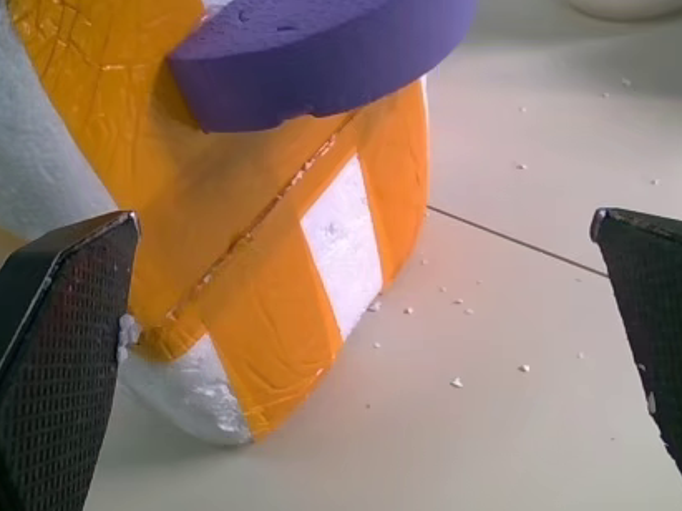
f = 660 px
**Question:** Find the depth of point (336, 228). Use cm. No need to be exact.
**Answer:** Its depth is about 24 centimetres.

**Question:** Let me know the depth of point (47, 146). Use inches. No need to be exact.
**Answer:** Depth: 5 inches.

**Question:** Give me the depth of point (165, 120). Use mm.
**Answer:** Maybe 138 millimetres.

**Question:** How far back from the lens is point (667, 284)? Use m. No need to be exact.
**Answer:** It's about 0.09 metres away.

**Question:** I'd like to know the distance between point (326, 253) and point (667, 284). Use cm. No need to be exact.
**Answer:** ~16 centimetres

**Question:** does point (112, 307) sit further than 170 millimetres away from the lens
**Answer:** Nope

